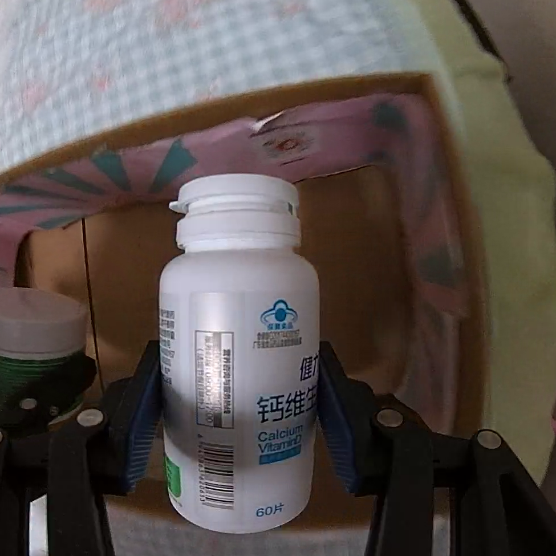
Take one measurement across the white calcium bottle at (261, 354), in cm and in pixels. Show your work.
True size ≈ 4.7 cm
Endpoints: (159, 354), (319, 354)
Size in the image = 319 - 159 = 160 px
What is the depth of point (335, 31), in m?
0.19
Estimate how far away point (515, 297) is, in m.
0.17
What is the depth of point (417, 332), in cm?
15.7
